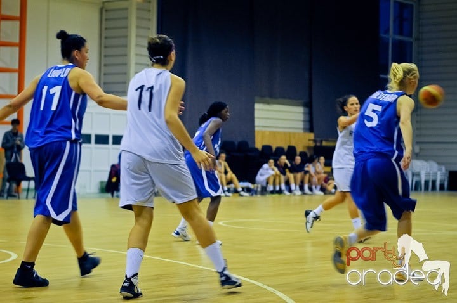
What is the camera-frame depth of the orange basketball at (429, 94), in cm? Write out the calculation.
Edge pixels: (418, 96), (444, 96)
True span across the line of sight ~ 20.1 cm
Span in the image = 444 - 418 = 26 px
Focal length ~ 730 px
Depth = focal length * true span / span in the image = 730 * 20.1 / 26 = 564.3 cm
